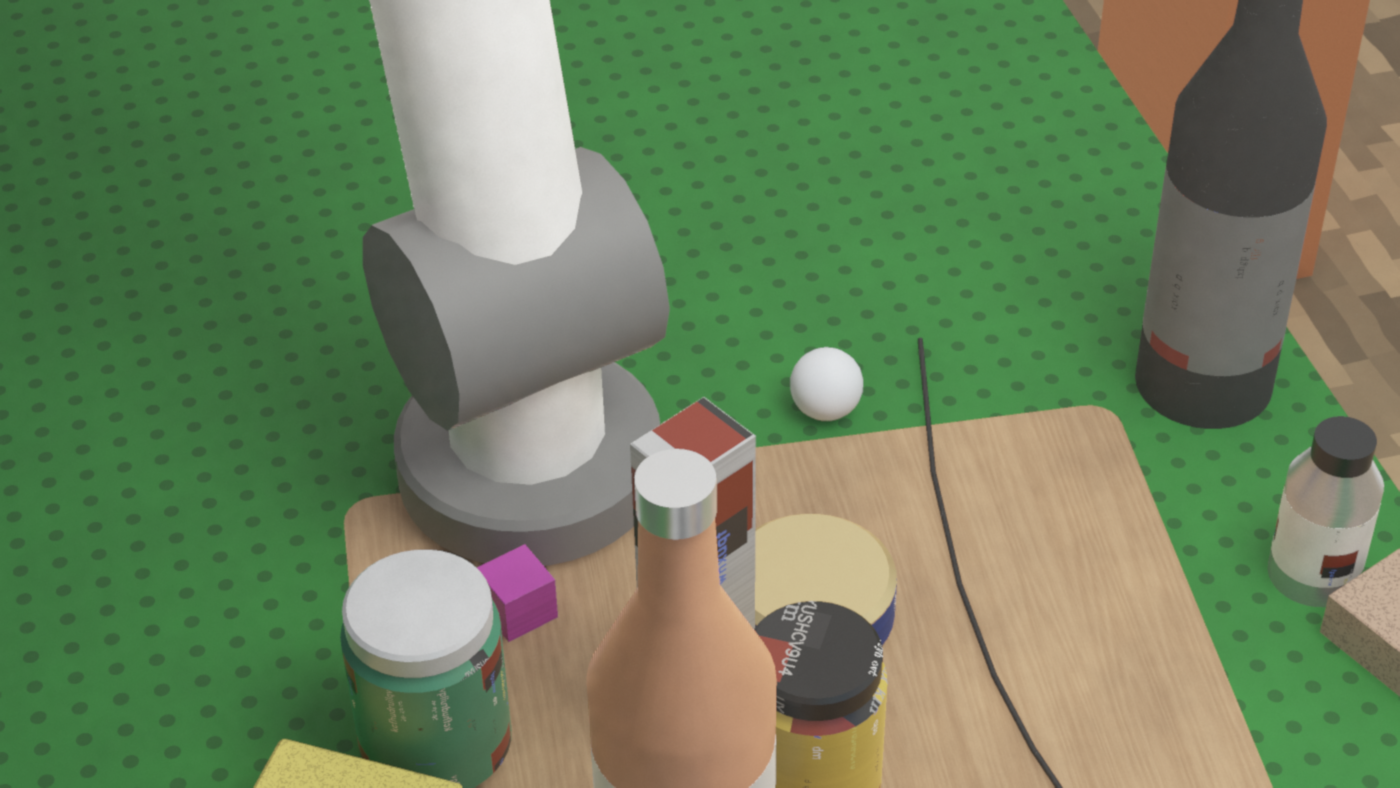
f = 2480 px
* **pixel (1346, 543) camera depth:** 1.23m
* **the ball @ (826, 384) camera depth:** 1.33m
* **the block @ (521, 592) camera depth:** 1.23m
* **pixel (1376, 485) camera depth:** 1.22m
* **the bottle @ (680, 653) camera depth:** 0.95m
